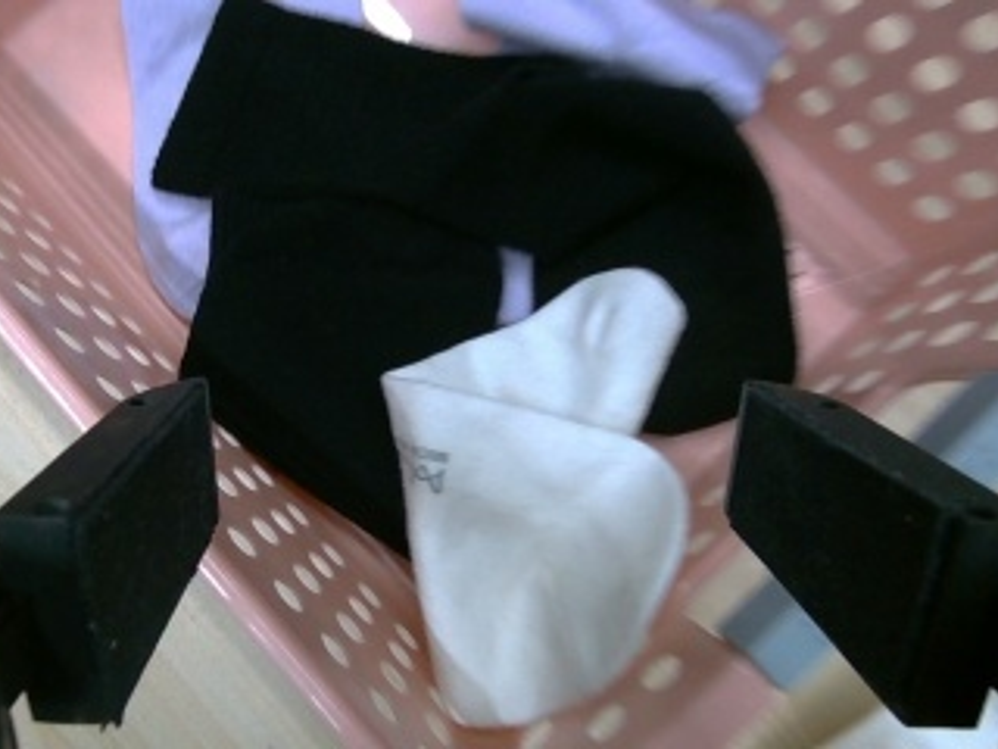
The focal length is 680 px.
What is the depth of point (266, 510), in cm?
17.3
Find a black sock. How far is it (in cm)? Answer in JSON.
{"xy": [456, 248], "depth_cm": 19.8}
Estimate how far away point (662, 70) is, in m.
0.197
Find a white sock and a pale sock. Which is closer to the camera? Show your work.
White sock: at (550, 482), depth ~ 16.9 cm
Pale sock: at (625, 32), depth ~ 19.9 cm
Compare the depths: 16.9 < 19.9
Closer: white sock
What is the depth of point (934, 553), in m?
0.063
